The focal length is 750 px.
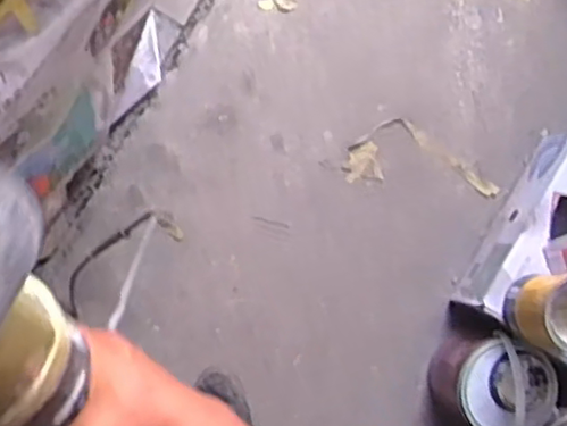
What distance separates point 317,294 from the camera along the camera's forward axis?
51.19 inches

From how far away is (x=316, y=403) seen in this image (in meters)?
1.28

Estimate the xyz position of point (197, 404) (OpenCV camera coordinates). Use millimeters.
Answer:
(-58, 128, 499)

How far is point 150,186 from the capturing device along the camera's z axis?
49.15 inches

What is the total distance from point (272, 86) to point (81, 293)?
1.522 feet

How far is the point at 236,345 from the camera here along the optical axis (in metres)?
1.26

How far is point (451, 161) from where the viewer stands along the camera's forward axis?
1.34 metres

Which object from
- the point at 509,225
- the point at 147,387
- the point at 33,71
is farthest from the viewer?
the point at 509,225

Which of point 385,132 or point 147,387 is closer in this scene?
point 147,387

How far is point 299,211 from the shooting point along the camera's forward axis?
1298 millimetres

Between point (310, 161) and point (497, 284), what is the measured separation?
380 millimetres

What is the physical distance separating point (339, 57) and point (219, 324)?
49.9 cm

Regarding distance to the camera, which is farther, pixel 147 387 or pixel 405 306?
pixel 405 306

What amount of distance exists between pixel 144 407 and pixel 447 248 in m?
0.94

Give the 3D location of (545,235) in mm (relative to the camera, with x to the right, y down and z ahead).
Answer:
(419, 36, 1179)

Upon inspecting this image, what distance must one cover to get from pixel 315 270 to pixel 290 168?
0.18 metres

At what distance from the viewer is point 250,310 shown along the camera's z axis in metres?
1.26

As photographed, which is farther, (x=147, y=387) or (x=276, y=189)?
(x=276, y=189)

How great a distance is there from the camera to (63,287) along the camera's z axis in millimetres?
1209

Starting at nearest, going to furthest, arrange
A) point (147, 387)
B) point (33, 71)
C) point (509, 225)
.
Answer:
point (147, 387)
point (33, 71)
point (509, 225)

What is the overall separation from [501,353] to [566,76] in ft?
1.86

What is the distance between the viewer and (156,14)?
1.26 metres

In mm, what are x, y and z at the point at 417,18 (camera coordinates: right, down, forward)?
(236, -341, 1325)
